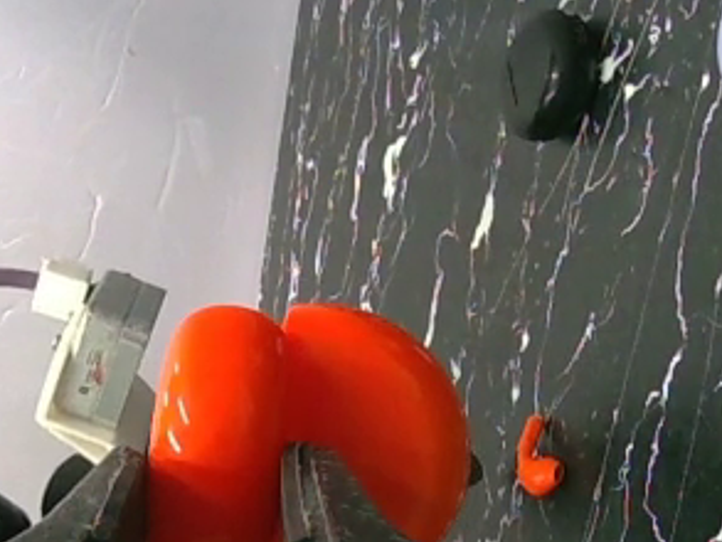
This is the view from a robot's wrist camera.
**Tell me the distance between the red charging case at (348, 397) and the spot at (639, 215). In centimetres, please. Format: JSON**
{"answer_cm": 21.9}

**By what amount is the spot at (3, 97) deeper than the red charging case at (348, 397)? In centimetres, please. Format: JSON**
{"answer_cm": 59.9}

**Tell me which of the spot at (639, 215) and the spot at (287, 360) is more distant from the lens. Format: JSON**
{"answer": "spot at (639, 215)"}

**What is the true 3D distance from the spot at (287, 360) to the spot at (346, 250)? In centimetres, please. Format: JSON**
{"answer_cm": 47.4}

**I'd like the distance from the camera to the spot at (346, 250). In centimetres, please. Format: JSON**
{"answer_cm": 62.1}

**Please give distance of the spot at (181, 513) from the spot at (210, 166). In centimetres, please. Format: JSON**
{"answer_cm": 69.6}

